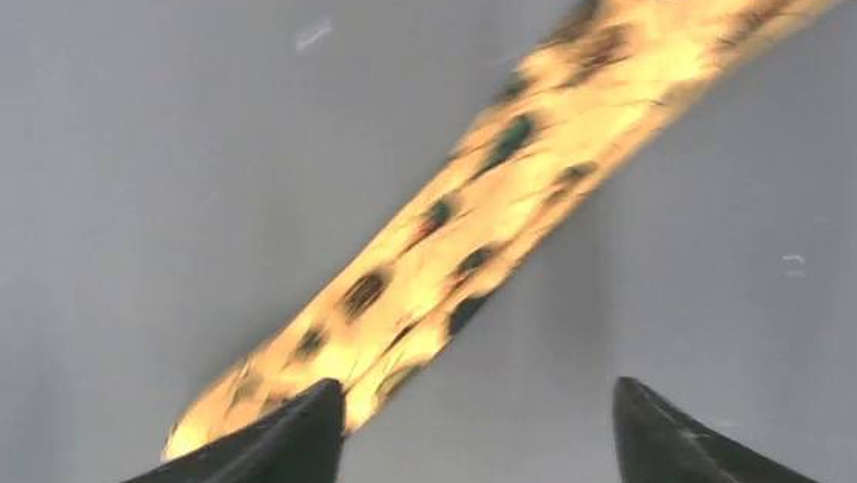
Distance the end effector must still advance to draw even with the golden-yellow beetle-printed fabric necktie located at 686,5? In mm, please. about 106 mm
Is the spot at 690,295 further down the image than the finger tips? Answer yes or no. no
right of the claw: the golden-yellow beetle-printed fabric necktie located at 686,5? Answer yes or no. yes
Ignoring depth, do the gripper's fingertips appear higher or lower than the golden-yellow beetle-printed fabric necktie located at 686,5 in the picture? lower
